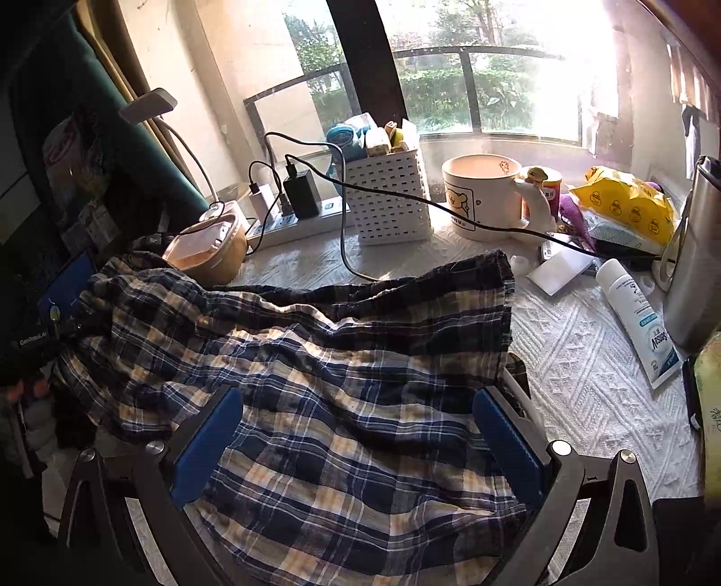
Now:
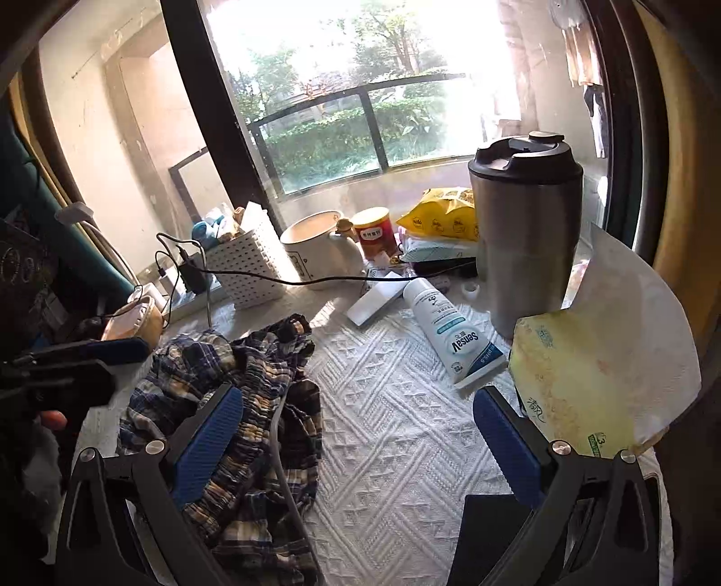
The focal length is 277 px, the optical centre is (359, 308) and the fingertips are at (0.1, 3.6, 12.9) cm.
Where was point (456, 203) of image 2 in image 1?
[637, 191]
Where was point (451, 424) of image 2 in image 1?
[648, 425]
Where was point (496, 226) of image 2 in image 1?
[711, 233]
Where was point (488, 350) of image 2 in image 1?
[672, 354]
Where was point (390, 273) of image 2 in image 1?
[573, 244]
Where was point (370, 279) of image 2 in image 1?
[561, 244]
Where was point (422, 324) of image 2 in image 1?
[621, 311]
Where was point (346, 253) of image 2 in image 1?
[534, 207]
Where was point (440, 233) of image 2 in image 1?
[615, 216]
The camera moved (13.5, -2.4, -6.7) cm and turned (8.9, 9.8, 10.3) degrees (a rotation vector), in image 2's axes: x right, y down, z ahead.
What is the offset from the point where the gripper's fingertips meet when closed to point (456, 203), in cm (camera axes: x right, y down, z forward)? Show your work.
In image 1: (637, 191)
Lens distortion: too large to triangulate
Estimated depth ≈ 30.3 cm
Right of the camera ≈ 11.8 cm
Down from the camera ≈ -12.8 cm
From the fingertips = (right, down, depth) - fingertips = (11.8, -12.8, 30.3) - (0.1, 3.6, 12.9) = (11.7, -16.4, 17.4) cm
Between the fingers? no
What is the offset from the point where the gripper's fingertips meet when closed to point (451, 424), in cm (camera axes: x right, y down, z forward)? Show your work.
In image 1: (648, 425)
Lens distortion: too large to triangulate
Estimated depth ≈ 19.3 cm
Right of the camera ≈ 7.2 cm
Down from the camera ≈ 9.0 cm
From the fingertips = (right, down, depth) - fingertips = (7.2, 9.0, 19.3) - (0.1, 3.6, 12.9) = (7.1, 5.4, 6.4) cm
Between the fingers? no
